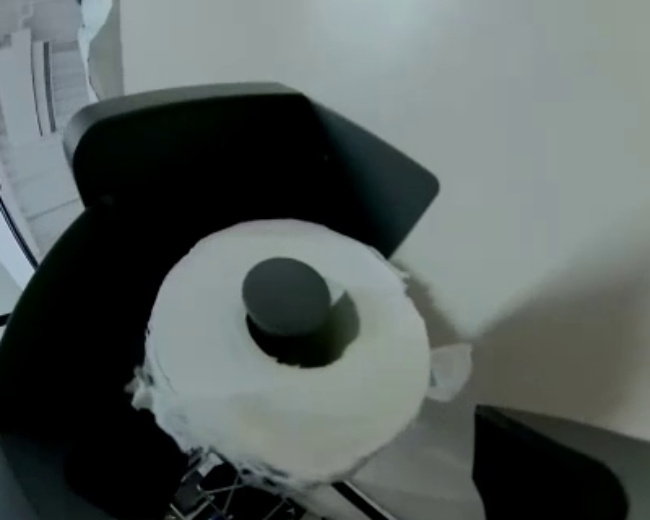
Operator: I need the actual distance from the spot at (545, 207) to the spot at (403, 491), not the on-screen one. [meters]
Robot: 0.269 m
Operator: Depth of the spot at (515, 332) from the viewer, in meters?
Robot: Close to 0.099 m.
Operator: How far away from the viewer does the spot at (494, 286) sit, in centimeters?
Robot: Roughly 10.0 cm.
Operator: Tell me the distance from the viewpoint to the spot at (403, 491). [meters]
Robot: Roughly 0.175 m from the viewpoint.
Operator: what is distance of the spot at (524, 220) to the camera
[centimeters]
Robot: The depth is 8.4 cm.
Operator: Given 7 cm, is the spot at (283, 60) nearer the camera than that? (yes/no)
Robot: no
